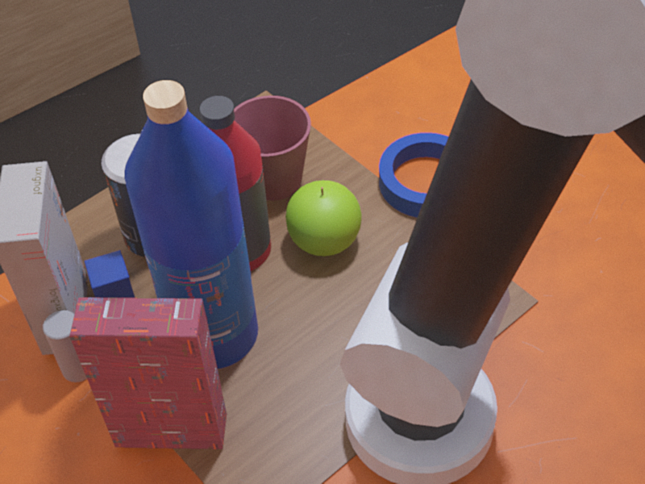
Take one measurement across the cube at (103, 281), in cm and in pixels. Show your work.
Real size ≈ 3.6 cm
Endpoints: (91, 285), (127, 274)
Size in the image = √((127 - 91)² + (285 - 274)²) = 38 px
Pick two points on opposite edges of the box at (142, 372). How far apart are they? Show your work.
Real size ≈ 11.0 cm
Endpoints: (85, 372), (218, 374)
Size in the image = √((218 - 85)² + (374 - 372)²) = 133 px
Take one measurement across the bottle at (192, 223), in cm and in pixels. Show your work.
Real size ≈ 8.4 cm
Endpoints: (141, 238), (241, 210)
Size in the image = √((241 - 141)² + (238 - 210)²) = 104 px
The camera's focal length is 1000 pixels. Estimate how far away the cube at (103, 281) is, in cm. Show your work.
Distance from the camera = focal length × real size / size in the image = 1000 × 3.6 / 38 = 94.7 cm
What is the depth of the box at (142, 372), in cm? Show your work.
Distance from the camera = focal length × real size / size in the image = 1000 × 11.0 / 133 = 82.7 cm
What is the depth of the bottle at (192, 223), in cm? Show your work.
Distance from the camera = focal length × real size / size in the image = 1000 × 8.4 / 104 = 80.8 cm
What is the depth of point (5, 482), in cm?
89.0
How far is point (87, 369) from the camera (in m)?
0.801
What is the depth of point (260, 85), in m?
2.442
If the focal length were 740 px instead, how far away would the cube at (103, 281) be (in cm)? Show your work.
Distance from the camera = focal length × real size / size in the image = 740 × 3.6 / 38 = 70.1 cm
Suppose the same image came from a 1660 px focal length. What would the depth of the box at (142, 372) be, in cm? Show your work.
Distance from the camera = focal length × real size / size in the image = 1660 × 11.0 / 133 = 137.3 cm
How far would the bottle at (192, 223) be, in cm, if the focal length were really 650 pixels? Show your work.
Distance from the camera = focal length × real size / size in the image = 650 × 8.4 / 104 = 52.5 cm
